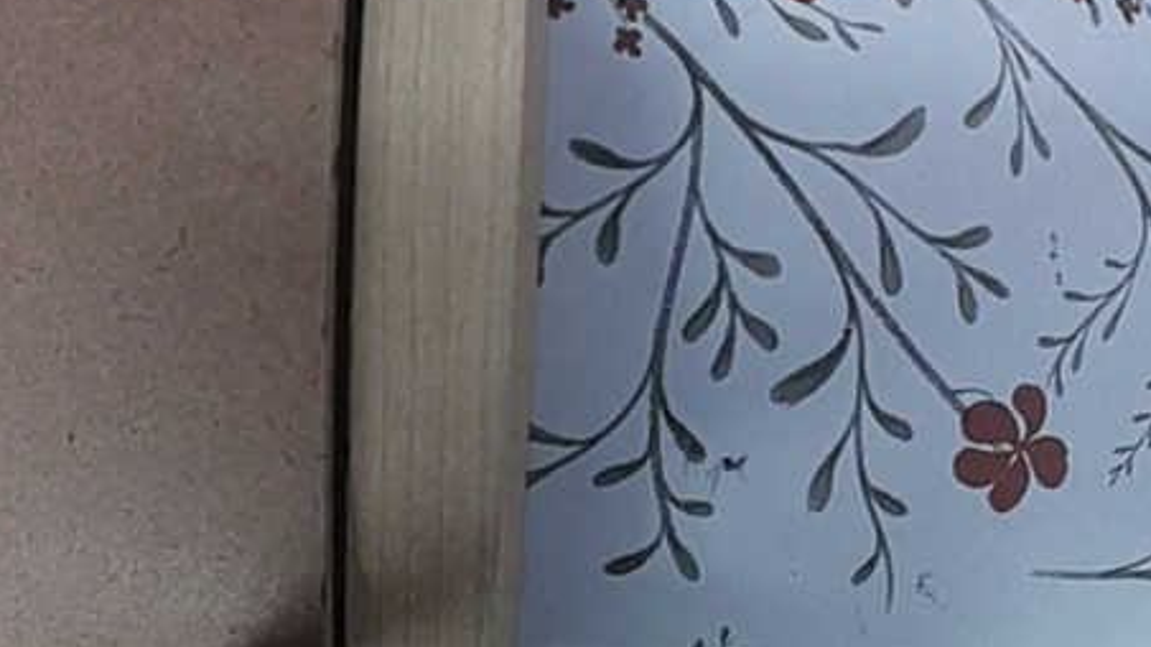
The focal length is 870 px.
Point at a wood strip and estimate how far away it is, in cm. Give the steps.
Pixel: (449, 123)
Endpoints: (353, 284), (534, 291)
Size in the image = √((534 − 353)² + (291 − 284)²) = 181 px
Actual size ≈ 2.1 cm
Distance = focal length × actual size / size in the image = 870 × 2.1 / 181 = 10.1 cm
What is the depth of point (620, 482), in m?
0.115
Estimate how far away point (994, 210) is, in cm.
10.3
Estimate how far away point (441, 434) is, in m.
0.096
